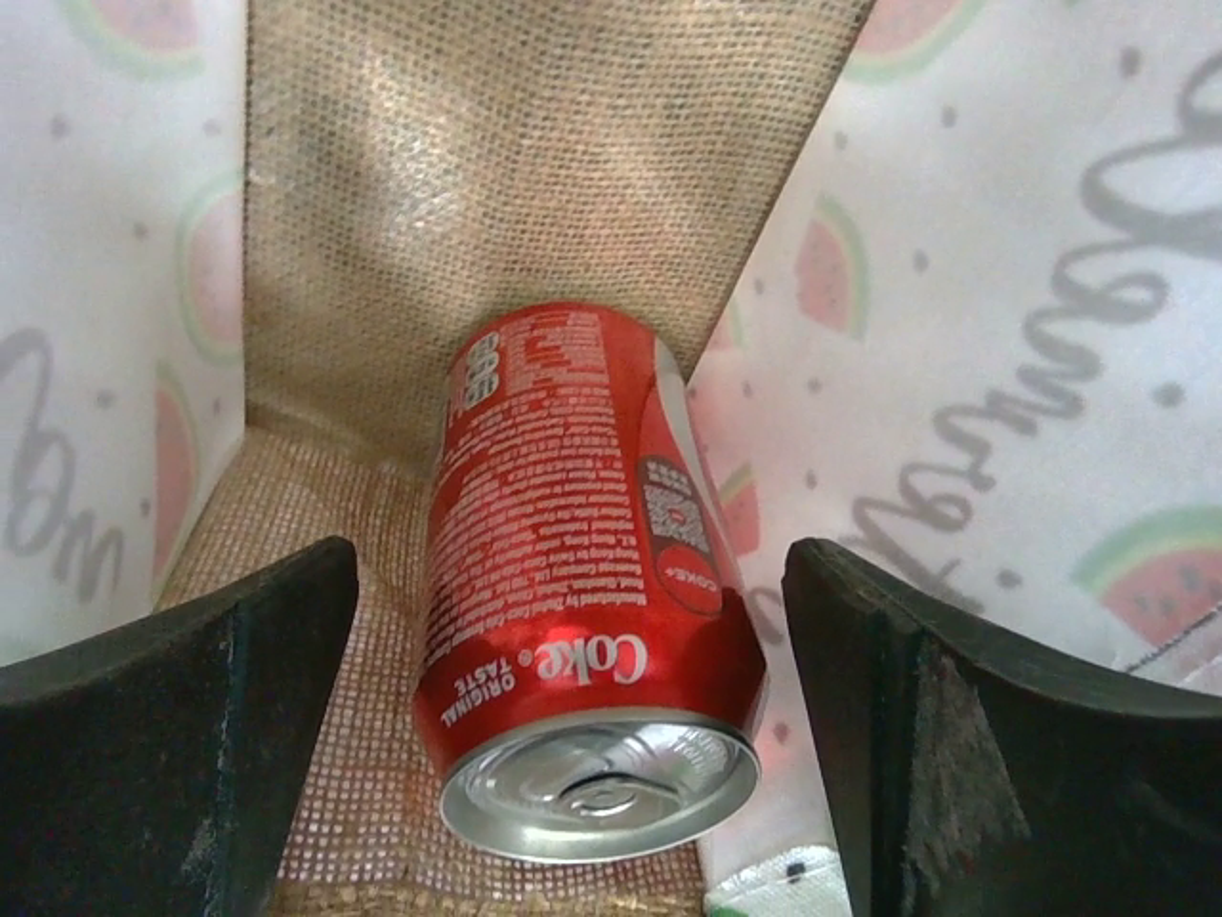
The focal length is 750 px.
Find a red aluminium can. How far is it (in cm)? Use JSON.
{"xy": [592, 686], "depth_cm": 11.5}
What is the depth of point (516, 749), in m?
0.12
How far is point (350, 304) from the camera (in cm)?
18.6
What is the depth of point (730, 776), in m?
0.13
